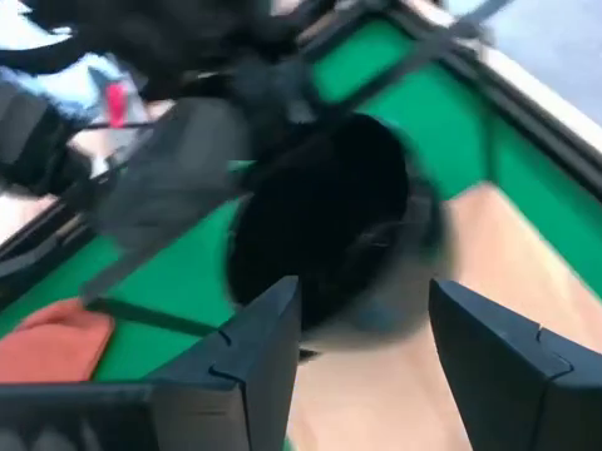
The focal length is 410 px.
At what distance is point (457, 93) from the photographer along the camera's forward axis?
350 millimetres

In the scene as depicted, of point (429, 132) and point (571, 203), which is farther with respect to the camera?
point (429, 132)

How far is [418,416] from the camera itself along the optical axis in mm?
228

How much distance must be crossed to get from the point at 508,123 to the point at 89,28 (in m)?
0.292

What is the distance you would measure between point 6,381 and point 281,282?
45.4cm

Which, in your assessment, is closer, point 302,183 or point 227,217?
point 302,183

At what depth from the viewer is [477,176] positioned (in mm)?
310

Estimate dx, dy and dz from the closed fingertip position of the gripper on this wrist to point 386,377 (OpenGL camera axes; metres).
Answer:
(0.032, -0.074, -0.137)

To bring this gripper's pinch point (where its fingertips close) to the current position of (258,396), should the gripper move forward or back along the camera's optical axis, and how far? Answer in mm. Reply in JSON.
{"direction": "back", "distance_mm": 39}

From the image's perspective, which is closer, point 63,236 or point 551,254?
point 551,254

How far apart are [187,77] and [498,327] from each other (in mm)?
145

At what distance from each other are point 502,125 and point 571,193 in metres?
0.080

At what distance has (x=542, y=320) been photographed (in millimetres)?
214

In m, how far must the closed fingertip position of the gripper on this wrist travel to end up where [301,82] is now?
0.124

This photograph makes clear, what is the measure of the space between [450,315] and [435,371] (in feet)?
0.545

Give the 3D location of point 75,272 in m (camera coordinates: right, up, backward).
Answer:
(-0.252, -0.053, -0.480)

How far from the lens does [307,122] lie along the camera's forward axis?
0.191 meters

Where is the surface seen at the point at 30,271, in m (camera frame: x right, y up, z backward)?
(-0.310, -0.053, -0.495)

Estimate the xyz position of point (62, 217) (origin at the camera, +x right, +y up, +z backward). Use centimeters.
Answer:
(-28.8, 1.0, -51.9)

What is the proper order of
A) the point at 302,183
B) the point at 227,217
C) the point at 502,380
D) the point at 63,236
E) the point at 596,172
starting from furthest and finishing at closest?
the point at 63,236 > the point at 227,217 > the point at 596,172 > the point at 302,183 > the point at 502,380

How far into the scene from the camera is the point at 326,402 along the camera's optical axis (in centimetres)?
25.6

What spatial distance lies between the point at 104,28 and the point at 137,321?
32.5cm

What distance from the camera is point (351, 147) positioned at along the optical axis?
0.209 meters

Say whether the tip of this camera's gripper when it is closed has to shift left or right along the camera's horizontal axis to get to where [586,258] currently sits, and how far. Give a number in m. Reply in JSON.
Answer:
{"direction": "right", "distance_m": 0.167}

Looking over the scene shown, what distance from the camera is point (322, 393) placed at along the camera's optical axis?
0.259 meters

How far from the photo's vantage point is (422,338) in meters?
0.243

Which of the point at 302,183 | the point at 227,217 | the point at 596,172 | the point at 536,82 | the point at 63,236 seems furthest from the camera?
the point at 63,236
